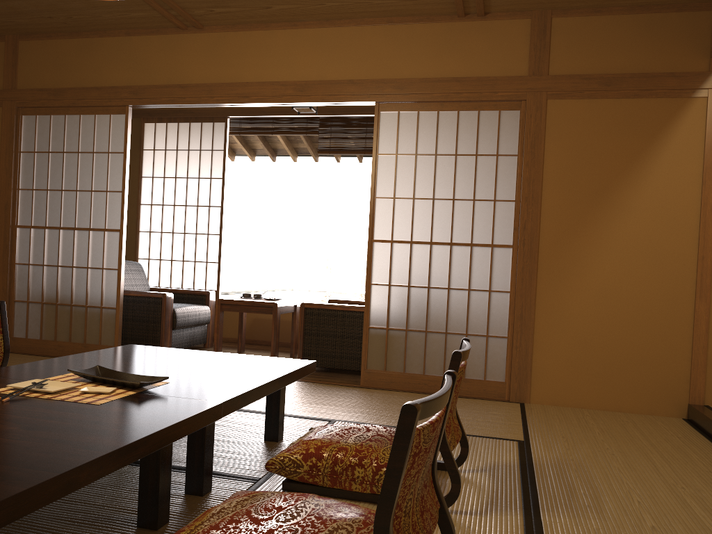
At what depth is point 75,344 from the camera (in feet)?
15.6

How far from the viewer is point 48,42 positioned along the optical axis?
478 centimetres

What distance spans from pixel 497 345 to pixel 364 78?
3.83 metres

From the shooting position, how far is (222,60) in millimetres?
4436

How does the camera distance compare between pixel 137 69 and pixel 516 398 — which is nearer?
pixel 516 398

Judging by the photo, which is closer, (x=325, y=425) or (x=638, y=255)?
(x=325, y=425)

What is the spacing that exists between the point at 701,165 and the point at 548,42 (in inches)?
47.2

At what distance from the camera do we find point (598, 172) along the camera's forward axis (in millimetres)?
3840

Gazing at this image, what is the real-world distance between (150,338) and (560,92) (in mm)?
3545

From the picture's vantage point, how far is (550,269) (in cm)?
391

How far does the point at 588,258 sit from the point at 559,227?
261 mm

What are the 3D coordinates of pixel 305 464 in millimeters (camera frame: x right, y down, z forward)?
(-176, 647, 2150)

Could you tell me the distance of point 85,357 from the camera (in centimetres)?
267

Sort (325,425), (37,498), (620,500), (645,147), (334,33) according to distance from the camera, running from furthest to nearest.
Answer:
1. (334,33)
2. (645,147)
3. (325,425)
4. (620,500)
5. (37,498)

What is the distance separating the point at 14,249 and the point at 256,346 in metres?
2.24

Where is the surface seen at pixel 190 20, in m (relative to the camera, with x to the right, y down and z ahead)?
(-1.16, -1.81, 4.31)

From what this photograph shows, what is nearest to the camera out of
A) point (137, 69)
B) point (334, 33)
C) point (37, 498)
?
point (37, 498)

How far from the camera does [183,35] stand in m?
4.51

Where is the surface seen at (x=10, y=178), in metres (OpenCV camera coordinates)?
(-2.72, -0.80, 4.86)

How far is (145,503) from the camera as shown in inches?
71.8

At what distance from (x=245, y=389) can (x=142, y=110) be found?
5.15 m

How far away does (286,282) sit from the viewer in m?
12.6

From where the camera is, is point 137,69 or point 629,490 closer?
point 629,490
